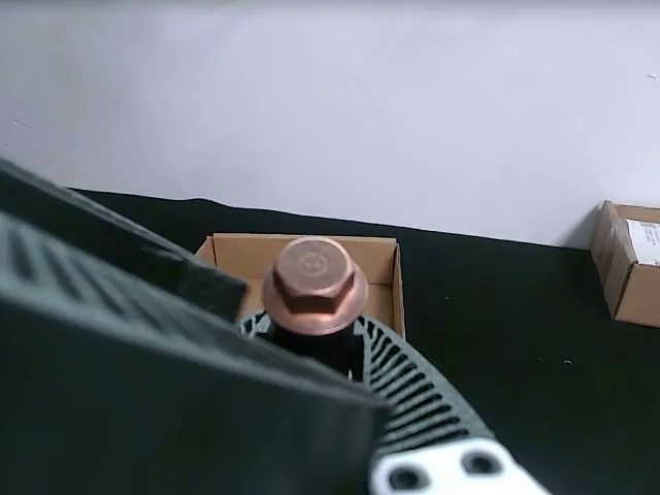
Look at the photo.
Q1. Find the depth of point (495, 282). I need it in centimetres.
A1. 39.3 cm.

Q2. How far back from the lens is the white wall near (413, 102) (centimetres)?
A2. 40.2 cm.

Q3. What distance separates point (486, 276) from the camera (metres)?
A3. 0.400 m.

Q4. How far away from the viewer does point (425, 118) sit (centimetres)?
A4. 40.5 cm.

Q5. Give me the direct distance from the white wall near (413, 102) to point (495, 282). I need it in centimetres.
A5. 16.8 cm.

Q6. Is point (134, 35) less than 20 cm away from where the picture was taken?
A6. No.

